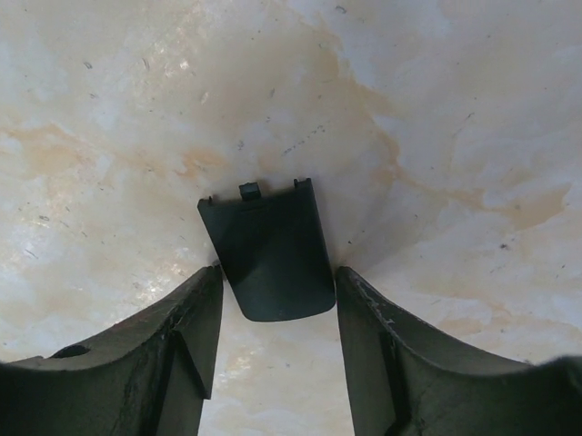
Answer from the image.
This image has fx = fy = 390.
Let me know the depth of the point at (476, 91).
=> 112 mm
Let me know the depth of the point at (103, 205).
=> 136 mm
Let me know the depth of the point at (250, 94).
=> 113 mm
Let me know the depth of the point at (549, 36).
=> 103 mm
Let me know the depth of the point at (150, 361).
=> 70 mm
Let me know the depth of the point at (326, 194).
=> 131 mm
